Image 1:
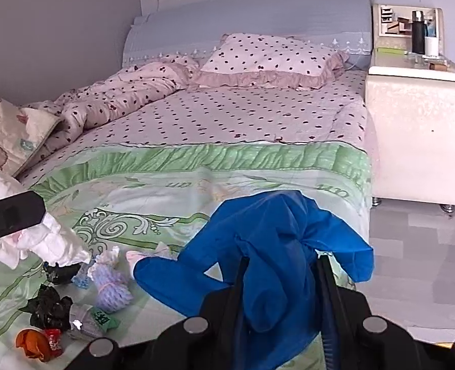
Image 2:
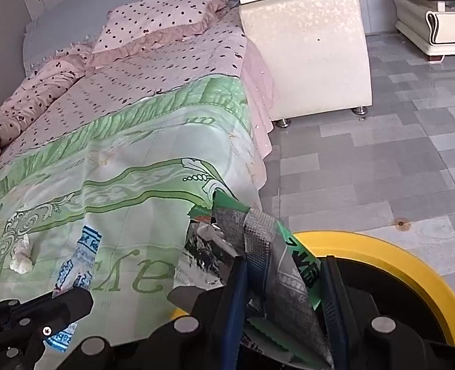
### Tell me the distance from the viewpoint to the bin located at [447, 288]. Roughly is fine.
21 centimetres

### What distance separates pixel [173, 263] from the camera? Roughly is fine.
39 centimetres

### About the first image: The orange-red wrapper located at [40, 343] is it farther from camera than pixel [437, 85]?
No

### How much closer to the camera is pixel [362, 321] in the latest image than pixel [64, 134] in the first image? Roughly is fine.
120 centimetres

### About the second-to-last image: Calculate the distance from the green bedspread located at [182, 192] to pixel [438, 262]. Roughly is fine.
90 centimetres

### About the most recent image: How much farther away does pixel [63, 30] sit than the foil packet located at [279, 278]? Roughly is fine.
186 centimetres

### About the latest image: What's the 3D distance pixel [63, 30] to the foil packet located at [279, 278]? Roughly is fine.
259 centimetres

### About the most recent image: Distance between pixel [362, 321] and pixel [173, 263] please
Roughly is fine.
33 centimetres

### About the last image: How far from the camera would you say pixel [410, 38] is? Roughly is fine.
161 centimetres

